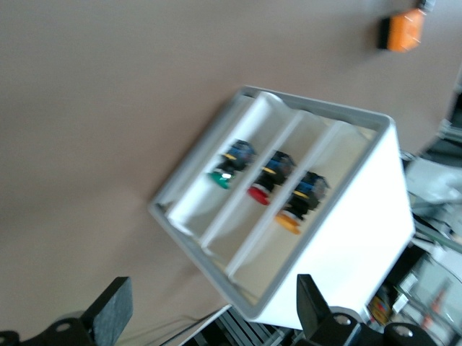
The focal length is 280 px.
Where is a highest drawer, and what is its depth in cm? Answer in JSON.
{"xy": [329, 155], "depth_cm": 37.6}
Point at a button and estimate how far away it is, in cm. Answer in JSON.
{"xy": [290, 220], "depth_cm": 35.2}
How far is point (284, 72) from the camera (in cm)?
57.1
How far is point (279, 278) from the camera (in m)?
0.30
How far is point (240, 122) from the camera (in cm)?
44.0
